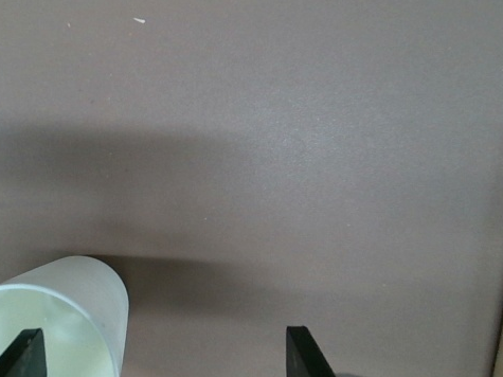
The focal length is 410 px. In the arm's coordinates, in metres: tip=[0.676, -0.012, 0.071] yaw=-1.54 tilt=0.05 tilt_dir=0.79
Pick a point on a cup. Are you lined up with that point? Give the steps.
Cup: at (69, 337)
Where the gripper would land: (176, 277)
Error right in the picture: about -0.063 m
Error up in the picture: about -0.036 m
Picture right, in the arm's axes = (cos(yaw), sin(yaw)) = (cos(-1.54), sin(-1.54)) = (0.031, -1.000)
Picture up, in the arm's axes = (-sin(yaw), cos(yaw)) = (1.000, 0.031)
Move = error right * picture right + error up * picture up = -0.063 * (0.031, -1.000) + (-0.036) * (1.000, 0.031) = (-0.038, 0.062) m
New position = tip + move = (0.676, -0.012) + (-0.038, 0.062) = (0.638, 0.050) m
Length of the move = sqrt((-0.038)^2 + 0.062^2) = 0.073 m
Lined up (within 0.02 m)? 0.073 >= 0.02, so no
